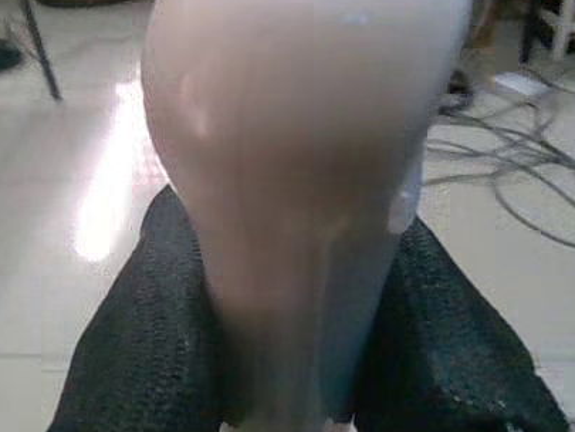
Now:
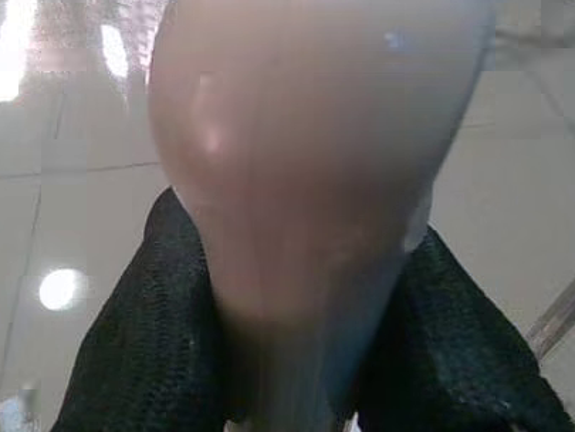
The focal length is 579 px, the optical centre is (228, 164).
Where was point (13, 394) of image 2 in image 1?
out of view
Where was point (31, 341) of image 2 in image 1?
out of view
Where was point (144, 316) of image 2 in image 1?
on the gripper
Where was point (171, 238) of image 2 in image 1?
on the gripper
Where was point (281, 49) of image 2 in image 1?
moved
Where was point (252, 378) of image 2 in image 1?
on the gripper
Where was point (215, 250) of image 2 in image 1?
on the gripper
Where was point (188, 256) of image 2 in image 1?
on the gripper
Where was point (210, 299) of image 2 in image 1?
on the gripper
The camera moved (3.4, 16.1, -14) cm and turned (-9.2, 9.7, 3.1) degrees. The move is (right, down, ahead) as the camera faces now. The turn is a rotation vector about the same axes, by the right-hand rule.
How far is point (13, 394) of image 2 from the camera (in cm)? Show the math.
Same point in image 1: out of view, so can't triangulate
Estimated depth: about 78.9 cm
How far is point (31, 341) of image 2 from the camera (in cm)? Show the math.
Same point in image 1: out of view, so can't triangulate
Estimated depth: about 83.9 cm
